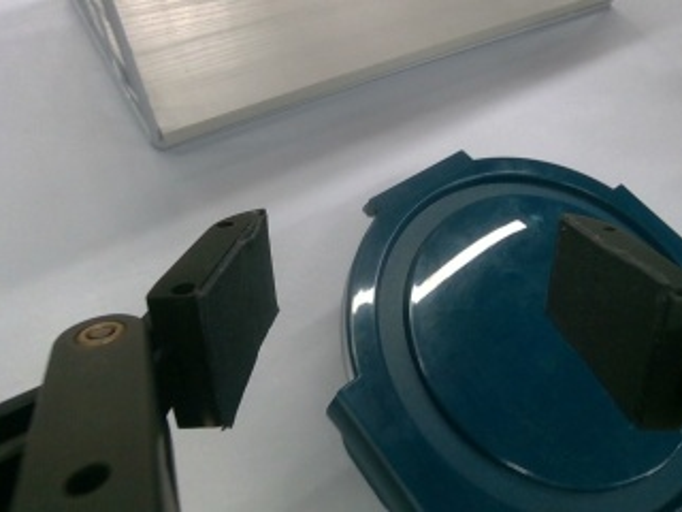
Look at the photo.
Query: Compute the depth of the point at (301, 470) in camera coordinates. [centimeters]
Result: 18.8 cm.
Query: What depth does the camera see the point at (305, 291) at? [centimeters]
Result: 22.8 cm.
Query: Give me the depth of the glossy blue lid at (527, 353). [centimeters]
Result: 14.9 cm.
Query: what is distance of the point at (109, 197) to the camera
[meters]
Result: 0.245 m.
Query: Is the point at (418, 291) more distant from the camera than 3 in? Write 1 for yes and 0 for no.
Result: 1
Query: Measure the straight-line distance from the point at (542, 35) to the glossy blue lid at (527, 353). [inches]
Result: 12.3 in.
